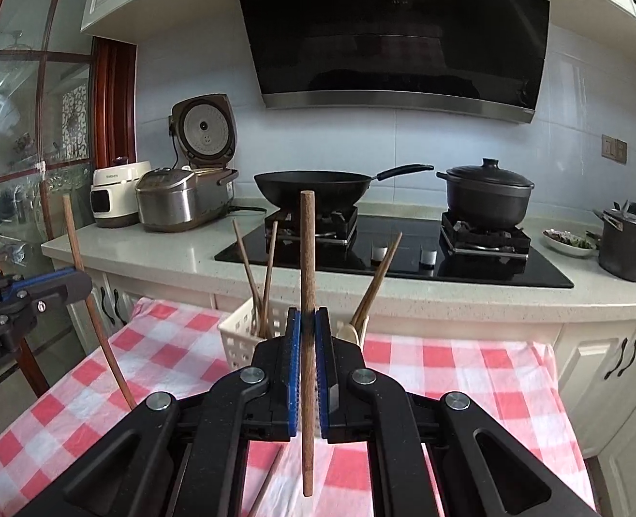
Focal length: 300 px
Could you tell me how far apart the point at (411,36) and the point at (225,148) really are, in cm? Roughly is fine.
74 cm
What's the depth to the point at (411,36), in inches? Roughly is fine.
25 in
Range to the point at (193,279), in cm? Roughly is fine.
57 cm
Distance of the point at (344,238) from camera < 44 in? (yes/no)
yes
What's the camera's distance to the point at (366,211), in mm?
1018 mm
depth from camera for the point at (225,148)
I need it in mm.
994 mm
